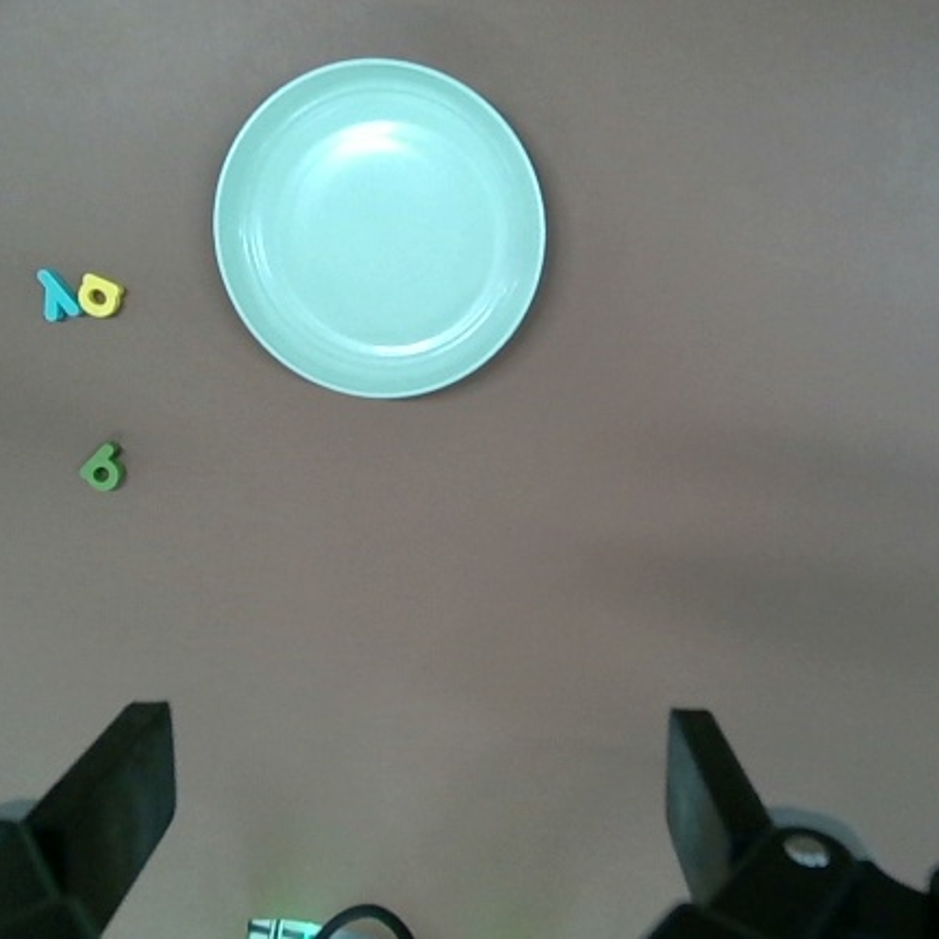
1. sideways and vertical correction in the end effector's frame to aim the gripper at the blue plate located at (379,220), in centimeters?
left 5.0 cm and up 14.1 cm
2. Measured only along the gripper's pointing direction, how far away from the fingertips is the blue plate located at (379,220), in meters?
0.374 m
